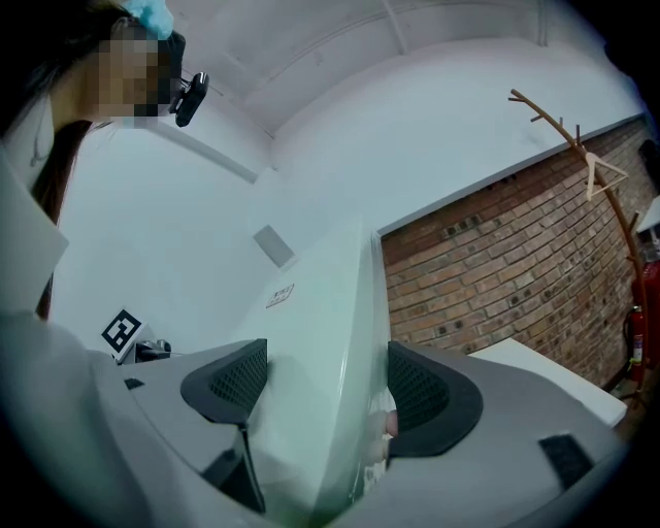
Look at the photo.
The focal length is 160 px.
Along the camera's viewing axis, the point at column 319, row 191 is 896 millimetres out.
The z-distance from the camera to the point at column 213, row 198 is 689 millimetres.
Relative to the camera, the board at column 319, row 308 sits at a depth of 104 millimetres.
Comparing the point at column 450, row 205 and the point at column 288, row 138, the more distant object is the point at column 288, row 138.
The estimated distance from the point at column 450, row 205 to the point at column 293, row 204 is 915 millimetres.
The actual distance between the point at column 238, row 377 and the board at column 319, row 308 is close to 63 millimetres.
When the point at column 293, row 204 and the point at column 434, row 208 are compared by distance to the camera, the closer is the point at column 434, row 208.
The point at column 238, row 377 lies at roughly 56 millimetres from the camera.
